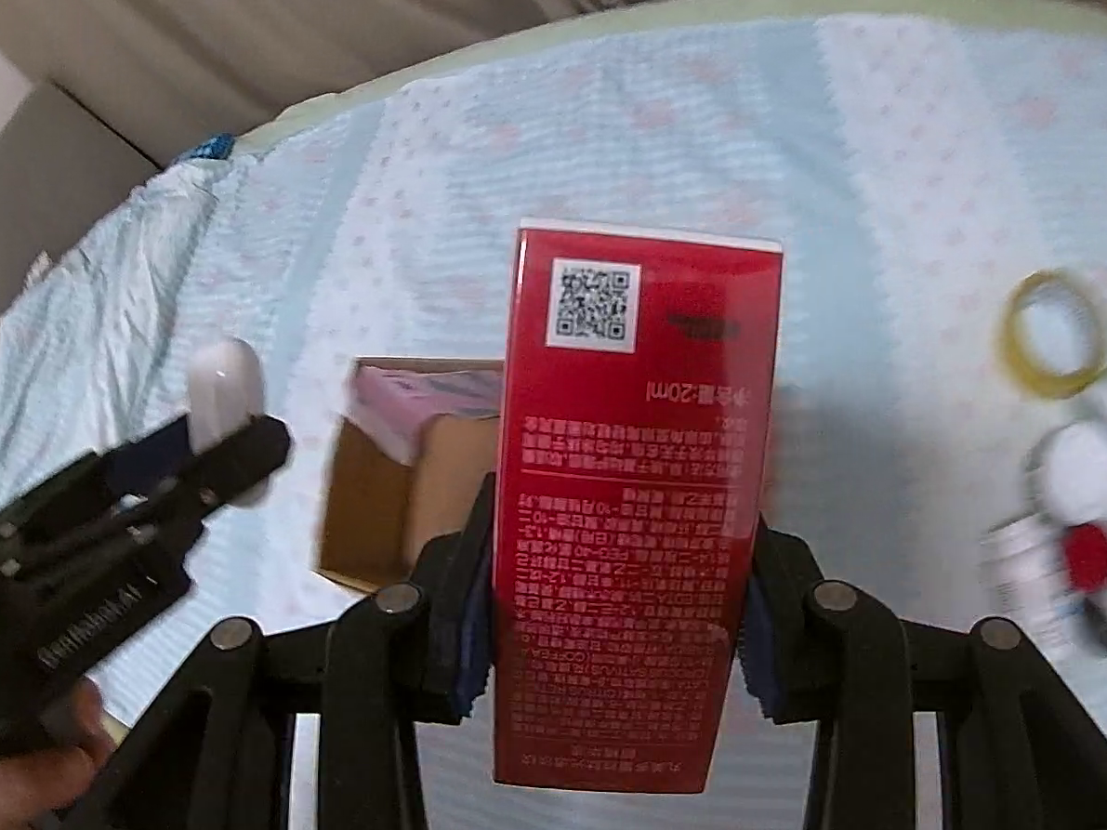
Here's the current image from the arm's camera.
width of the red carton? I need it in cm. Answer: 4.1 cm
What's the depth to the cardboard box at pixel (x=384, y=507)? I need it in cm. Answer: Approximately 41.7 cm.
